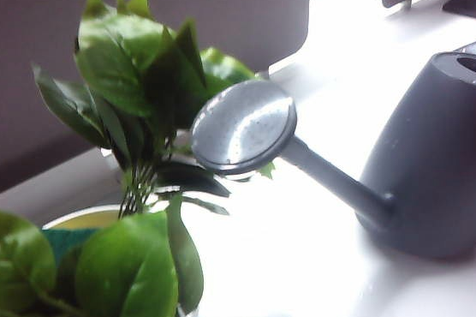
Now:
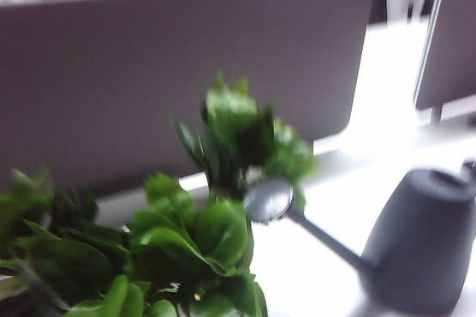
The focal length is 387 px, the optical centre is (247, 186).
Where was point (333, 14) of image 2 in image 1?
out of view
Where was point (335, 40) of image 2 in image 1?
out of view
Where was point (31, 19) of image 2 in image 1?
out of view
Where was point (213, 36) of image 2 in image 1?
out of view
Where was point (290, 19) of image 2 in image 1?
out of view
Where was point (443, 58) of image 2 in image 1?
out of view
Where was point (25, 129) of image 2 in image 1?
out of view
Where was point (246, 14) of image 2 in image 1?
out of view
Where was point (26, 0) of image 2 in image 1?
out of view
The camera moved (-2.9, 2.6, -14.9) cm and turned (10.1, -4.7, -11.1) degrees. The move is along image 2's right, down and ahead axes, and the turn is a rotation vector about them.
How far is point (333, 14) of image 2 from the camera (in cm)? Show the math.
In image 1: out of view, so can't triangulate
Estimated depth: about 68.4 cm
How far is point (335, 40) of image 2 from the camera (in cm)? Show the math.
In image 1: out of view, so can't triangulate
Estimated depth: about 71.4 cm
